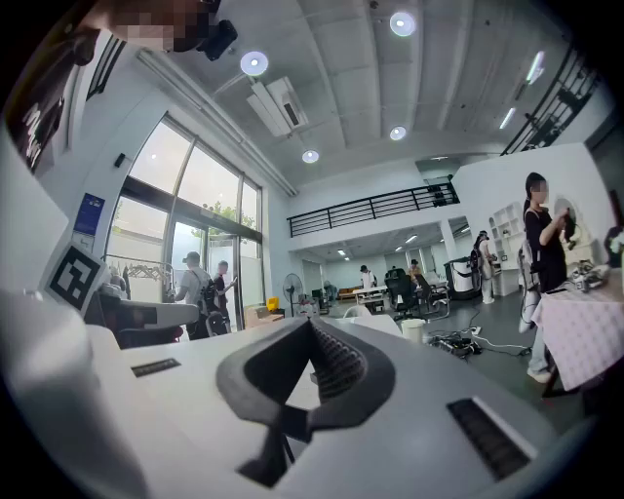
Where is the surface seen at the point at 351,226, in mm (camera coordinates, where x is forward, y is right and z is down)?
(4401, 1172, -630)

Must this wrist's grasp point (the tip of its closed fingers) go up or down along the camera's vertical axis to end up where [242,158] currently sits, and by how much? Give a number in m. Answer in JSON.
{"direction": "up", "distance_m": 2.465}

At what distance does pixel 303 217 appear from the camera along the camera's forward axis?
17.233ft

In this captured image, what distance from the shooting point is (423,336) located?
5.585ft

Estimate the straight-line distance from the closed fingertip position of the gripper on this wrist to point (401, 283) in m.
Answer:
2.87

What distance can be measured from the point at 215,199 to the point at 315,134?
12.230 feet

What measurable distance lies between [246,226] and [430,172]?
6.54m

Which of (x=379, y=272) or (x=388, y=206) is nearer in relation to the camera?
(x=388, y=206)

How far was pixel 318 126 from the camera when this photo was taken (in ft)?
12.84

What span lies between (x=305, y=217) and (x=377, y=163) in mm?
3222

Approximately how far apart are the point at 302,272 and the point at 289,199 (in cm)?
298.4

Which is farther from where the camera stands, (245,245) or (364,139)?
(364,139)

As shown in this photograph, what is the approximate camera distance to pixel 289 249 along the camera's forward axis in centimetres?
505.0

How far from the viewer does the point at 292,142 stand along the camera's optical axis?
167.91 inches

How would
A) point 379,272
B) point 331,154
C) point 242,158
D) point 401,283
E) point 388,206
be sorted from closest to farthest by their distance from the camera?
point 401,283 < point 242,158 < point 388,206 < point 331,154 < point 379,272

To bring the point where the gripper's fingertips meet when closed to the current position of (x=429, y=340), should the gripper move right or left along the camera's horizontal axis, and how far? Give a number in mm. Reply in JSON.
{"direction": "right", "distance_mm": 1668}

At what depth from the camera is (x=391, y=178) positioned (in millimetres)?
4302

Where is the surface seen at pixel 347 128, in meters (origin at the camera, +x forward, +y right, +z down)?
(4.012, 1.133, -3.933)

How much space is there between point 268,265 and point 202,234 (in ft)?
6.21

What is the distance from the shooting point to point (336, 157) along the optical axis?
5068 millimetres

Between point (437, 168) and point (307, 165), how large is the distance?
501.8 cm

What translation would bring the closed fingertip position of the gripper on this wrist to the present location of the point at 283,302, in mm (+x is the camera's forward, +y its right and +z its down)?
(3920, -854, 1544)

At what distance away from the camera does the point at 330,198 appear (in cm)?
498.9

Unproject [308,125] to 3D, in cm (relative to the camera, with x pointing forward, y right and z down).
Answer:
(385.1, -14.7, -384.3)

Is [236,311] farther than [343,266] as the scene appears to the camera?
No

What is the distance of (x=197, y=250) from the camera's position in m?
2.31

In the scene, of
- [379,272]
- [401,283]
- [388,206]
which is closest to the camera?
[401,283]
